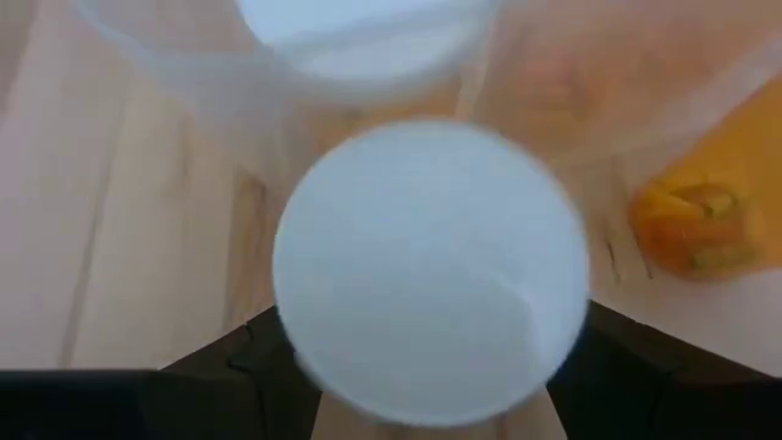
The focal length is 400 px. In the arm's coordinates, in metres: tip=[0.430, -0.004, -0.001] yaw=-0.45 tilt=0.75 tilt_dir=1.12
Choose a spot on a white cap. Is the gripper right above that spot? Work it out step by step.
White cap: at (433, 260)
Spot straight below the gripper: (430, 289)
Gap right in the picture ≈ -0.004 m
Gap up in the picture ≈ -0.006 m (measured parallel to the ground, though from here the point appears above the landing spot)
Picture right, in the arm's axes = (cos(yaw), sin(yaw)) = (cos(-0.45), sin(-0.45)) = (0.900, -0.435)
Picture up, in the arm's axes = (-sin(yaw), cos(yaw)) = (0.435, 0.900)
Move = gap right · picture right + gap up · picture up = -0.004 · (0.900, -0.435) + (-0.006) · (0.435, 0.900) = (-0.006, -0.004) m
Target = tip + move = (0.430, -0.004) + (-0.006, -0.004) = (0.424, -0.008) m
Length of the move = √((-0.006)² + (-0.004)²) = 0.007 m
Lined up (within 0.02 m)? 0.007 < 0.02, so yes
